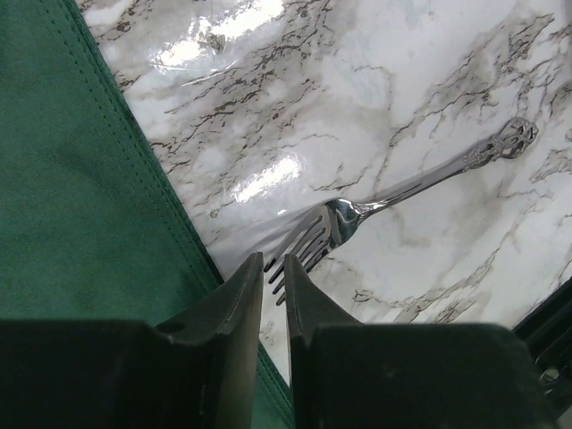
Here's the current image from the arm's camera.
- The fork within 2 cm of the fingers' ends?
- No
